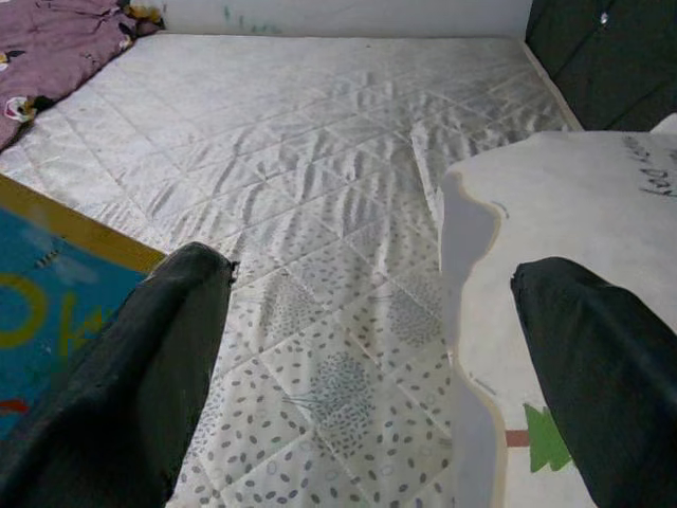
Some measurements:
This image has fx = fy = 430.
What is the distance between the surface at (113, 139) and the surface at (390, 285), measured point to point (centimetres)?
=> Around 64.0 centimetres.
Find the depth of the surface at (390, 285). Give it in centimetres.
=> The camera is 55.4 centimetres from the surface at (390, 285).
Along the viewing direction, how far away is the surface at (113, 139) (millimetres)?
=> It's roughly 842 millimetres from the lens.
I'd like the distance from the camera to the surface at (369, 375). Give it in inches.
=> About 18.1 inches.
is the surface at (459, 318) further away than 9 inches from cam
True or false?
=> True
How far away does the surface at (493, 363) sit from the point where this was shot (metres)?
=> About 0.336 metres from the camera.
